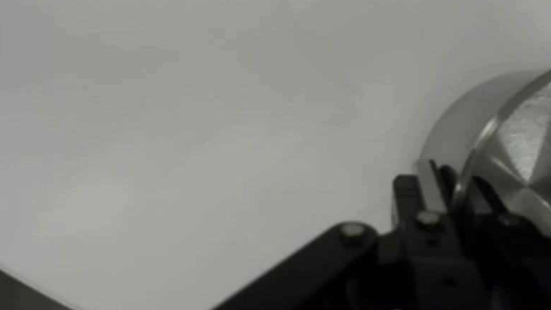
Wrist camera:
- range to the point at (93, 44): 214 mm
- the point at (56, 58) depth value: 215 mm
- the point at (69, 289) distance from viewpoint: 217 mm
